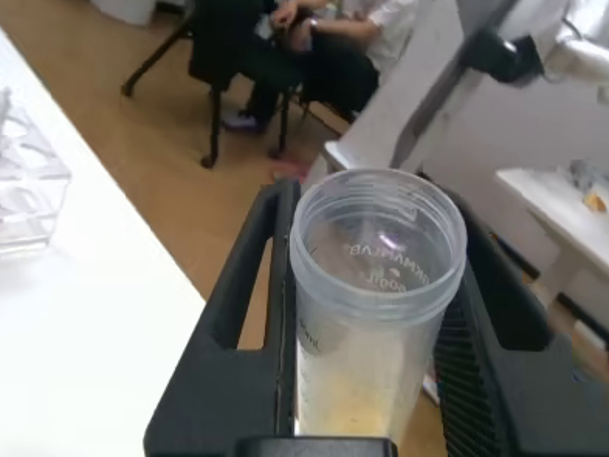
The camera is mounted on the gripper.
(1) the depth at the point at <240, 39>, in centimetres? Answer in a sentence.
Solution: In camera coordinates, the point at <240, 39> has a depth of 186.8 centimetres.
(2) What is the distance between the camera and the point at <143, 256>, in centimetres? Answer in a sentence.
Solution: From the viewpoint of this photo, the point at <143, 256> is 44.8 centimetres away.
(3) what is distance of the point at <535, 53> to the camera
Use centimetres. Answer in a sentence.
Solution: The distance from the camera to the point at <535, 53> is 170.0 centimetres.
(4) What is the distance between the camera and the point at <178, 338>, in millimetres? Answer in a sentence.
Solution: Along the camera's viewing axis, the point at <178, 338> is 397 millimetres out.
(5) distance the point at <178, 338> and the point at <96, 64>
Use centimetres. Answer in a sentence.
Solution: The point at <178, 338> and the point at <96, 64> are 228.9 centimetres apart.
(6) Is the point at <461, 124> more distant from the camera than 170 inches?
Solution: No
